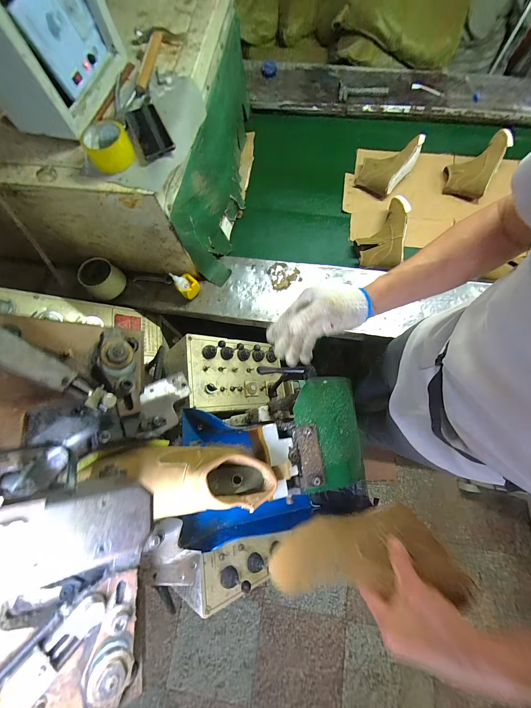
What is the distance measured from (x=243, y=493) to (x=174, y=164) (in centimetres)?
72.2

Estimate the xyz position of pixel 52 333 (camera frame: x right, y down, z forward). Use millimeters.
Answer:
(-285, -27, 347)

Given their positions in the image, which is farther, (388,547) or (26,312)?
(26,312)

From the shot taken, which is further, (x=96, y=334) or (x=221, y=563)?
(x=221, y=563)

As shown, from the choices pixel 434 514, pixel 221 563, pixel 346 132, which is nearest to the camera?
pixel 221 563

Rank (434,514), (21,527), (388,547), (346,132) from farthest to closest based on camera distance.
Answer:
(434,514) → (346,132) → (388,547) → (21,527)

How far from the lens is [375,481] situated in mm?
1342

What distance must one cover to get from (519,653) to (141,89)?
3.907ft

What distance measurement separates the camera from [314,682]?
1.147 metres

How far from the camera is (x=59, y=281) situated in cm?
85.3

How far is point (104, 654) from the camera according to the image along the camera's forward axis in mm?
268

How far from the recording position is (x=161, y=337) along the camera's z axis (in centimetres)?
94.0

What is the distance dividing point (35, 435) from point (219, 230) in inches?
30.69

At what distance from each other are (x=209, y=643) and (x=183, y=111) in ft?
6.625

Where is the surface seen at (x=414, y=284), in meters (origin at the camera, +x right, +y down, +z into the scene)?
(0.230, -0.107, 0.397)

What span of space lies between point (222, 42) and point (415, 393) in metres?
1.190

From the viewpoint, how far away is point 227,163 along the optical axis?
87.0 centimetres

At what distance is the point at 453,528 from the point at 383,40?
8.132 ft

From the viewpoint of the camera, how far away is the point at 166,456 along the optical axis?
0.375 m

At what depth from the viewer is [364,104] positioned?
3.389ft

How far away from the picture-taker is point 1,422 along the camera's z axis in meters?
0.296

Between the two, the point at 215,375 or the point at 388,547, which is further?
the point at 215,375

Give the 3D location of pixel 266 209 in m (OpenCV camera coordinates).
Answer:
(0.006, -0.560, 1.002)
